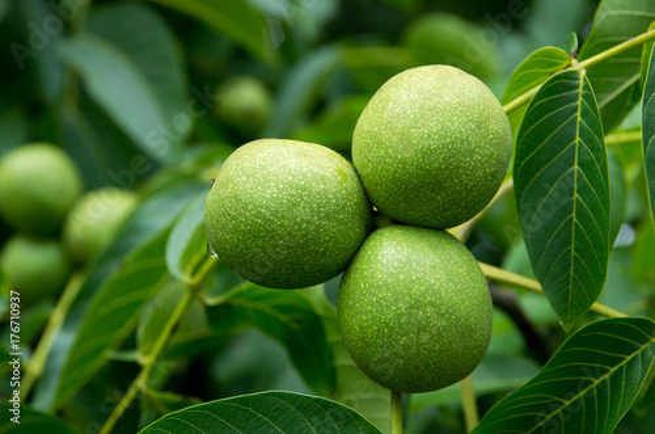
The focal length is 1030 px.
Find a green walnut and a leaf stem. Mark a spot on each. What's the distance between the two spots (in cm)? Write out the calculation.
Green walnut: pixel (414, 310), depth ≈ 27.6 cm
Leaf stem: pixel (537, 287), depth ≈ 32.7 cm
Gap in the image plane ≈ 4.4 cm
Depth gap = 32.7 - 27.6 = 5.1 cm
Total distance = √(gap in the image plane² + depth gap²) = √(4.4² + 5.1²) = 6.7 cm
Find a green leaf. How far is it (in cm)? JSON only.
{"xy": [563, 193], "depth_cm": 29.0}
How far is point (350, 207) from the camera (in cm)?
29.1
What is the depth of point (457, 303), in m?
0.278
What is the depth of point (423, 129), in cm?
28.2
